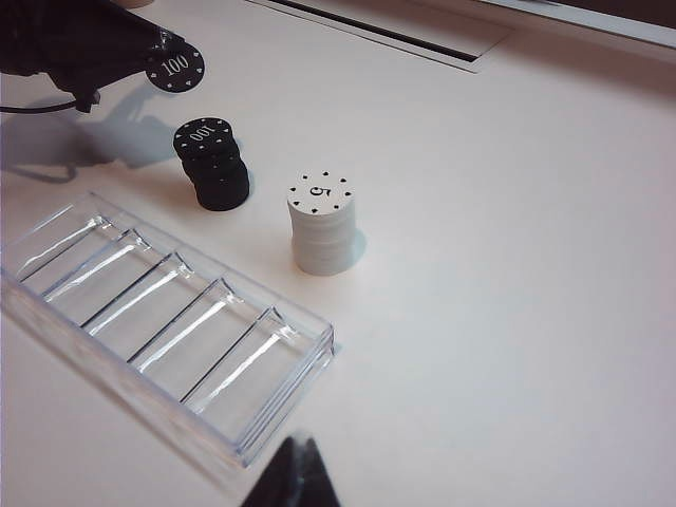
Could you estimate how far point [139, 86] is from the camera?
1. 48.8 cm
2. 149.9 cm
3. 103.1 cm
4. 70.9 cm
1
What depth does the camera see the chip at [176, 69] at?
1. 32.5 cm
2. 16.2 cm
1
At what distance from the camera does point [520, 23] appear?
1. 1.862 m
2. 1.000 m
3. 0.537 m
3
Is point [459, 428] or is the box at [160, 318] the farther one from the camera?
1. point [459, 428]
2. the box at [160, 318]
2
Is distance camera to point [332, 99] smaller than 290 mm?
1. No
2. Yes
1
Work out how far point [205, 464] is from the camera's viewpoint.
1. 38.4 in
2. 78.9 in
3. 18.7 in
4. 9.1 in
4
